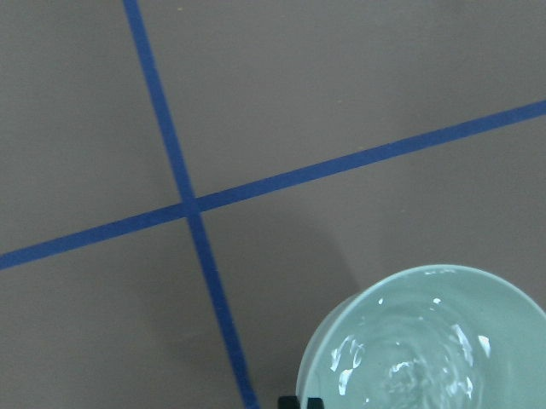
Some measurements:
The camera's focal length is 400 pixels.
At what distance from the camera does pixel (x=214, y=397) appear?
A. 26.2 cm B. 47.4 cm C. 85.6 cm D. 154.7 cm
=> A
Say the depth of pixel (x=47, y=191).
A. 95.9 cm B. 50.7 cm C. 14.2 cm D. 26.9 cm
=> D
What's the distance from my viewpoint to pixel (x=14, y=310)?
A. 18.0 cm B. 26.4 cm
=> B
